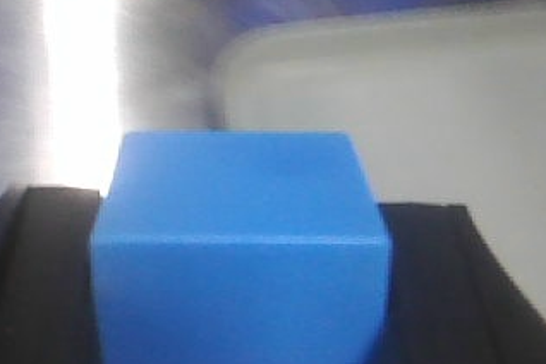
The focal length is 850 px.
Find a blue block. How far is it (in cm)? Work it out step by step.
Pixel: (241, 248)
Opposite edges: (97, 308), (383, 308)
Span in the image = 383 - 97 = 286 px
True span ~ 3.1 cm
Depth = focal length * true span / span in the image = 850 * 3.1 / 286 = 9.2 cm
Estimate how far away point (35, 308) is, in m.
0.089
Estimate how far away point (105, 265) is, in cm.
9.1
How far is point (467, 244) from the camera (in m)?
0.101
